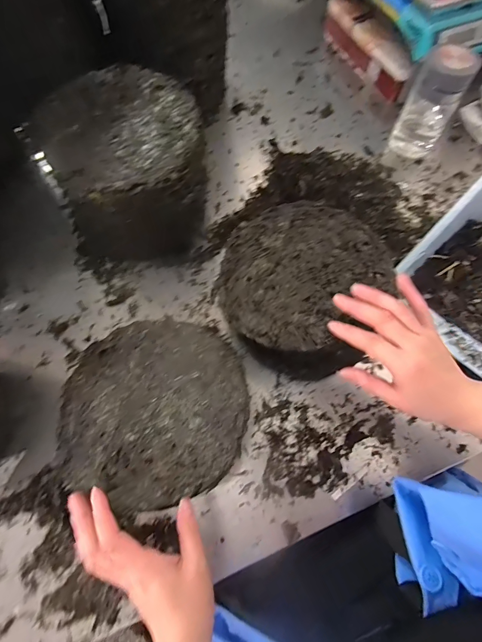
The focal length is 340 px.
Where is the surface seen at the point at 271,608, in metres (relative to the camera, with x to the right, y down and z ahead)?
(0.037, 0.349, 0.425)

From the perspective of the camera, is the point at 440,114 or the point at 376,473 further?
the point at 440,114

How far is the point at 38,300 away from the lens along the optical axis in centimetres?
53.5

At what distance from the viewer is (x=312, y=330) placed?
38.4 centimetres

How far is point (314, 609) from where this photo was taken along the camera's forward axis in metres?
0.42

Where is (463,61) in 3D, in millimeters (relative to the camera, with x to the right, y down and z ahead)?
(333, -390, 493)

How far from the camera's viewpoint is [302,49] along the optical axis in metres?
0.77

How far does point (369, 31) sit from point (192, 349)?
2.522 feet

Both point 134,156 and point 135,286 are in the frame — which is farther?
point 135,286

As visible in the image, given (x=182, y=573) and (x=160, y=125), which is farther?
(x=160, y=125)

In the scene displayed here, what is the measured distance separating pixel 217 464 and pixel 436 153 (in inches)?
26.98

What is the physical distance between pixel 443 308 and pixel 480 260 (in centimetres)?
10.4

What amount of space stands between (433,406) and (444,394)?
0.02 m

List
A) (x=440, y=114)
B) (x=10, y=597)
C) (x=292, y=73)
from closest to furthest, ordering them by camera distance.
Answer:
(x=10, y=597)
(x=440, y=114)
(x=292, y=73)

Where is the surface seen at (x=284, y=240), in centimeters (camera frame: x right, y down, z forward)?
(5.5, -10.2, 42.9)

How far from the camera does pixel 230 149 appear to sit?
2.141ft

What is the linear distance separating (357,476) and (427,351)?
0.21 m

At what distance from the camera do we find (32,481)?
0.44 m

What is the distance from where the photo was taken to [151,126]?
0.44 m

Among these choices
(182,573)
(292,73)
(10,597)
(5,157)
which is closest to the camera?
(182,573)

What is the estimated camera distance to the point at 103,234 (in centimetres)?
51.1

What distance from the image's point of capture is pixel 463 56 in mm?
493

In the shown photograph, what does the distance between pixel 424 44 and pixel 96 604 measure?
95.8 centimetres
